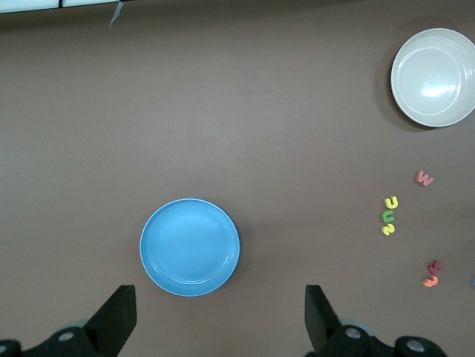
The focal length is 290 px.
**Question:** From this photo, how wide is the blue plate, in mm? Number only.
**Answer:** 197

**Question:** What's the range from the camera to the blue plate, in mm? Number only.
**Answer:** 590

